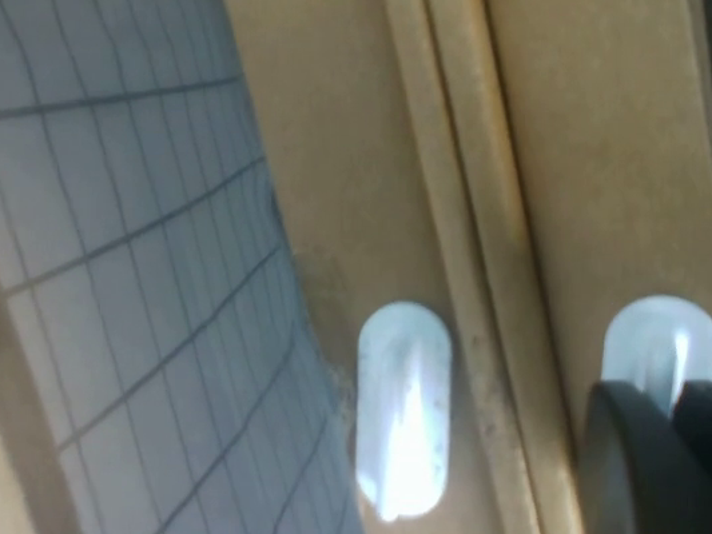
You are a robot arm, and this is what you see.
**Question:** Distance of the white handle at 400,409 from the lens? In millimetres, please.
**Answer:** About 136 millimetres from the camera.

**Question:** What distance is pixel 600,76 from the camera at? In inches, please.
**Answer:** Roughly 4.6 inches.

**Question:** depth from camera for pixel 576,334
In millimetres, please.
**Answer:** 127 millimetres from the camera.

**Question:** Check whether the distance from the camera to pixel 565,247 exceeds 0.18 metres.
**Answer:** No.

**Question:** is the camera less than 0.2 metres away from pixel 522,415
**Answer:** Yes.

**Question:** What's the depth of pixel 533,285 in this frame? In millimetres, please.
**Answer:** It's 127 millimetres away.

